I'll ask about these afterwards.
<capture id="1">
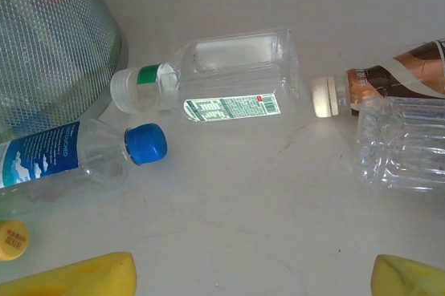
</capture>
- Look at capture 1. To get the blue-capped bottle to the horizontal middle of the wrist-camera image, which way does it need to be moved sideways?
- left
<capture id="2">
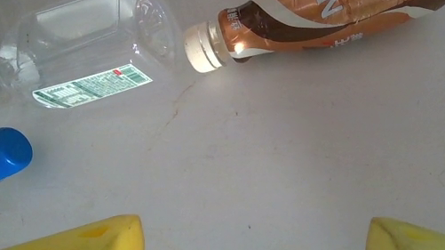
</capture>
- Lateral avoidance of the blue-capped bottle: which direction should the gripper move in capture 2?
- right
